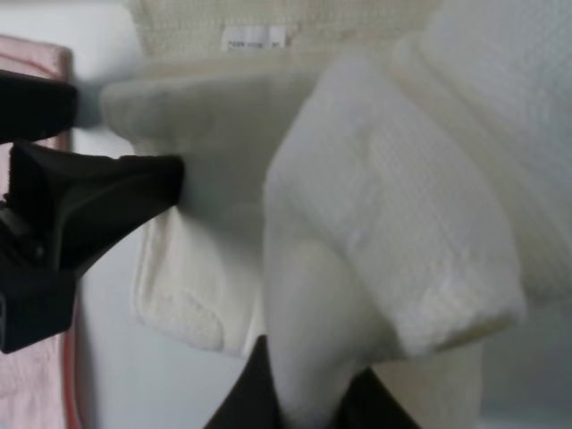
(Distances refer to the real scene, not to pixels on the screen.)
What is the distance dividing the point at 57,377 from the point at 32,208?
7.55 inches

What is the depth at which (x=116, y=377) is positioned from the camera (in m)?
0.098

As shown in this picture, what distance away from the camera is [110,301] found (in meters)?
0.280

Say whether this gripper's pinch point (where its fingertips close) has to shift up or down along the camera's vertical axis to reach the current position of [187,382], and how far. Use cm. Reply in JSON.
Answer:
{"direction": "down", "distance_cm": 4.8}

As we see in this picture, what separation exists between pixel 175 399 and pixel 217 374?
0.122 ft

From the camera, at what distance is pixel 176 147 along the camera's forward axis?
0.721ft

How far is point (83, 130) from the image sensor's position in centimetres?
25.6

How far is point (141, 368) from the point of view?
101mm

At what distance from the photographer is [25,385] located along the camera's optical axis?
338mm

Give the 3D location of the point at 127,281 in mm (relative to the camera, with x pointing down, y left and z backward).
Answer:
(31, 78, -268)

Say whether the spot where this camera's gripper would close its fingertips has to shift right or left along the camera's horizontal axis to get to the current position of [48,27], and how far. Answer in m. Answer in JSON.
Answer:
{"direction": "left", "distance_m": 0.112}

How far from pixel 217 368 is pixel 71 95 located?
141 millimetres

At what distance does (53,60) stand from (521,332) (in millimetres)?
225

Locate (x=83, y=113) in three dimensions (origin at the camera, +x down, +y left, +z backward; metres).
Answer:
(-0.049, 0.094, -0.253)

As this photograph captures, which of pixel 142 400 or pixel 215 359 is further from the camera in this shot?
pixel 215 359

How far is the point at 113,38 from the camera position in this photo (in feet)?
0.754

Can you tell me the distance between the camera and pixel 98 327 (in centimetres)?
29.2

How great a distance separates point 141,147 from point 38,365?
0.175 meters

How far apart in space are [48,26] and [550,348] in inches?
9.50

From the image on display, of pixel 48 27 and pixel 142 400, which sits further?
pixel 48 27

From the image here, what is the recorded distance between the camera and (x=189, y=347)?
0.253m

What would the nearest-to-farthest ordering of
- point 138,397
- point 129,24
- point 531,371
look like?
point 138,397 < point 531,371 < point 129,24

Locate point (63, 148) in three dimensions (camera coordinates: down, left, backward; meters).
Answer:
(-0.034, 0.106, -0.260)

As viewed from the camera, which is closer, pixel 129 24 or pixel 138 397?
pixel 138 397

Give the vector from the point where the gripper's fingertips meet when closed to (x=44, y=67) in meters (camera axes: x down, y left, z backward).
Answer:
(-0.102, 0.117, -0.135)

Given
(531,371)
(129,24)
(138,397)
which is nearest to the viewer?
(138,397)

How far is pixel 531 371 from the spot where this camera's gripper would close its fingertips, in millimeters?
86
